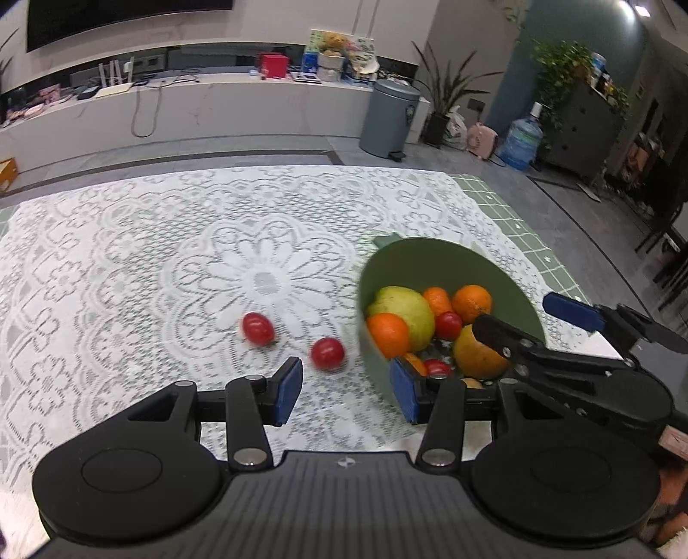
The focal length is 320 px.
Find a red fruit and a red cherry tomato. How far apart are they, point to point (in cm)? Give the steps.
Red fruit: at (447, 325), depth ≈ 30.9 cm
Red cherry tomato: at (259, 330), depth ≈ 28.6 cm
Difference in the image plane ≈ 18.2 cm
Depth difference = 30.9 - 28.6 = 2.3 cm
Distance = √(difference in the image plane² + depth difference²) = √(18.2² + 2.3²) = 18.3 cm
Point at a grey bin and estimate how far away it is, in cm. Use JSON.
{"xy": [392, 105], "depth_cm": 141.5}
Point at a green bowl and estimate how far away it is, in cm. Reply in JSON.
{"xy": [419, 265], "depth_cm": 34.1}
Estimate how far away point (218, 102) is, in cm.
131.4
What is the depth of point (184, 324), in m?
0.296
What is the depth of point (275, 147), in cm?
148.2
